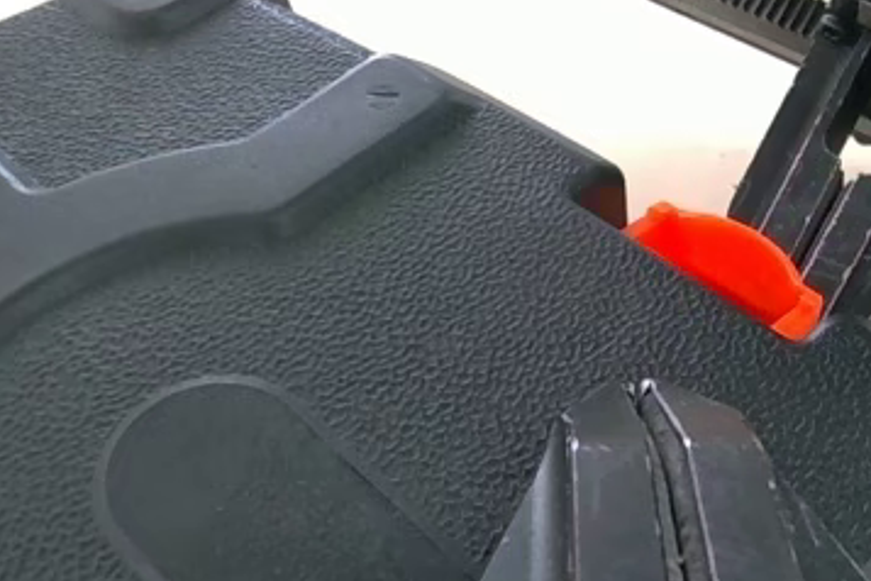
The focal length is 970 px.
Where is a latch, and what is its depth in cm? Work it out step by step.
Pixel: (720, 255)
Endpoints: (651, 207), (821, 317)
Size in the image = √((821 − 651)² + (317 − 207)²) = 202 px
True size ≈ 2.8 cm
Distance = focal length × true size / size in the image = 970 × 2.8 / 202 = 13.4 cm
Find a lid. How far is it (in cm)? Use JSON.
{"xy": [150, 267], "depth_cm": 12.3}
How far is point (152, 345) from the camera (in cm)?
11.5
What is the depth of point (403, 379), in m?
0.11
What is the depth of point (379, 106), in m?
0.14
